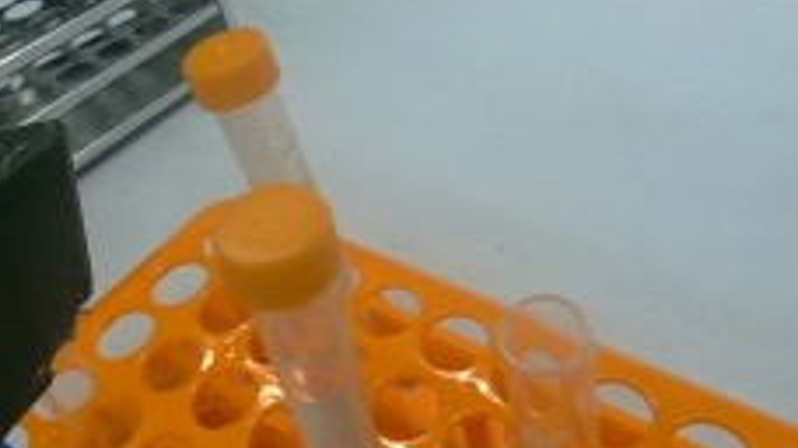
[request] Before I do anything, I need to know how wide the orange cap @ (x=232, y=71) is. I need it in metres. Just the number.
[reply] 0.019
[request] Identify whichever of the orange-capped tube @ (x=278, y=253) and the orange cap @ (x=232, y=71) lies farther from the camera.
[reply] orange cap
